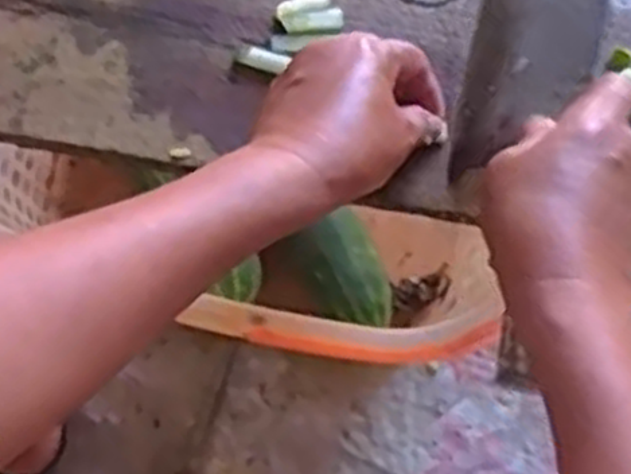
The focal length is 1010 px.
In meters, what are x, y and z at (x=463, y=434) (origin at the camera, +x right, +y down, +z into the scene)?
(0.110, 0.147, 0.785)

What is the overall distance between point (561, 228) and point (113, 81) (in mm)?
273

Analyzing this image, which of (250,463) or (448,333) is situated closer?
(448,333)

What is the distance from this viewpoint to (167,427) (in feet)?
2.525

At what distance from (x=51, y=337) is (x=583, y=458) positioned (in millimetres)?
200

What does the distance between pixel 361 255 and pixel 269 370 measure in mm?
115

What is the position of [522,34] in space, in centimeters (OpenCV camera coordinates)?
(11.1, -10.9, 54.8)

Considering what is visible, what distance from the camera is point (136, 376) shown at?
0.790 m

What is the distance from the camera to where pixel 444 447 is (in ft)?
2.569

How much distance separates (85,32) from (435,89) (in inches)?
8.10

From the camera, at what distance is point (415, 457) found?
78.0 cm

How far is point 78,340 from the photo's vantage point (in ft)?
1.186

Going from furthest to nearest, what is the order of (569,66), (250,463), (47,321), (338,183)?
(250,463), (569,66), (338,183), (47,321)

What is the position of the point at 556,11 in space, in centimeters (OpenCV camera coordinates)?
(12.6, -11.9, 53.7)

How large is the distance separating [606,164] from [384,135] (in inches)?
3.89

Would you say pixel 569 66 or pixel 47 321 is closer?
pixel 47 321

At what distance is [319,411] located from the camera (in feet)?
2.542

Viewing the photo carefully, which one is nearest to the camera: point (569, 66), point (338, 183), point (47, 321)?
point (47, 321)

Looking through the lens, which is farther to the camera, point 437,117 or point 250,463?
point 250,463

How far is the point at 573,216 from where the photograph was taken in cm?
43.5

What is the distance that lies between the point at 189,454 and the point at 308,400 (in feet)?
0.324

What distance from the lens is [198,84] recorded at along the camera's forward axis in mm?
571

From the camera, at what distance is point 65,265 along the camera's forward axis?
370 mm
